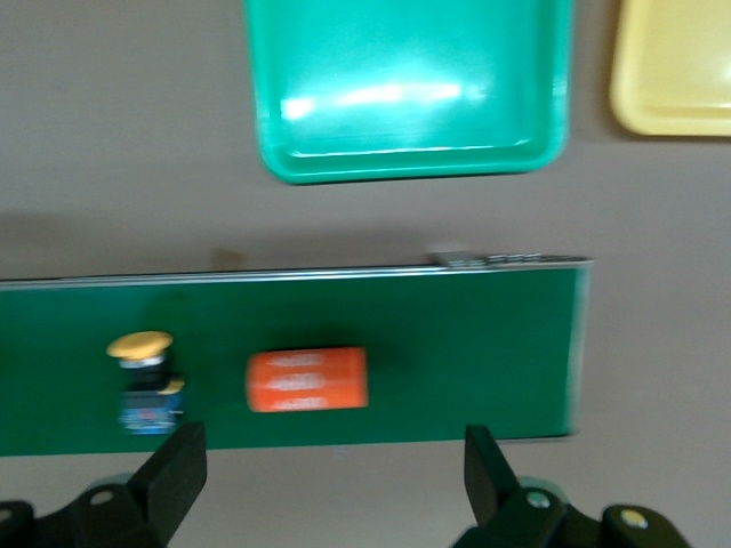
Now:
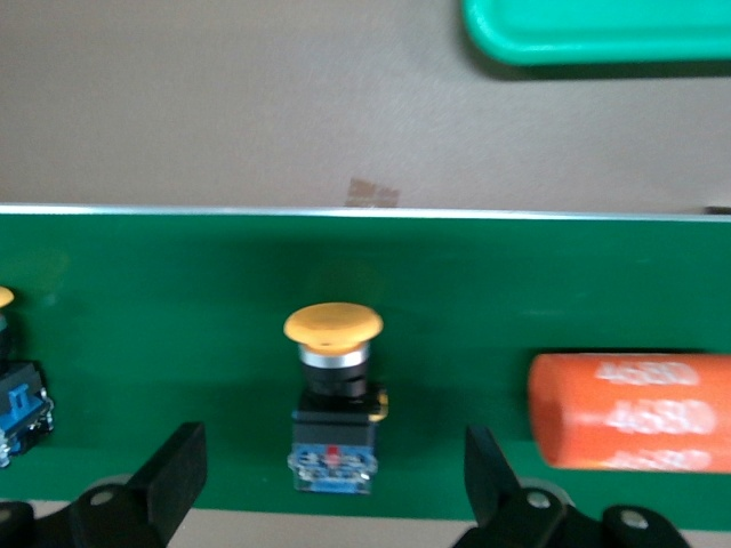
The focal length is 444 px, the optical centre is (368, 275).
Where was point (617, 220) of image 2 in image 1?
[336, 279]
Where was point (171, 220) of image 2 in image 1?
[94, 292]
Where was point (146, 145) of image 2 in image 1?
[82, 233]
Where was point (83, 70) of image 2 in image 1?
[36, 189]
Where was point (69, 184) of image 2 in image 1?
[33, 259]
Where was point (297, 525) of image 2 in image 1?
hidden
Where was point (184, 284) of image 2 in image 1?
[105, 326]
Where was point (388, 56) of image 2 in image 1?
[227, 174]
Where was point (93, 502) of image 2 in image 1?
on the gripper
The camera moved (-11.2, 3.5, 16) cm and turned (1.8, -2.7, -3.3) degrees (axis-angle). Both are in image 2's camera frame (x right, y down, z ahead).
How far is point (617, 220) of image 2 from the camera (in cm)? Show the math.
Same point in image 1: (336, 279)
Lens distortion: small
With the camera's turn undone = (336, 279) rotated by (-1.8, 2.7, 3.3) degrees = (356, 292)
Shift in x = 356 - 617 = -261 px
Pixels from centre = 356 - 368 = -12 px
Depth = (focal length * move right - pixels from centre * move ahead) / shift = (444 * (-11.2) - (-12) * 16) / (-261) = (-4972.8 - (-192)) / (-261) = -4780.8 / (-261) = 18.3 cm
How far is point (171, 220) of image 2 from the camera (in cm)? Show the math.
Same point in image 1: (94, 292)
Lens distortion: small
With the camera's turn undone = (94, 292) rotated by (-1.8, 2.7, 3.3) degrees = (121, 291)
Shift in y = 291 - 220 = 71 px
Pixels from centre = 291 - 275 = 16 px
Depth = (focal length * move down - pixels from centre * move ahead) / shift = (444 * 3.5 - 16 * 16) / 71 = (1554 - 256) / 71 = 1298 / 71 = 18.3 cm
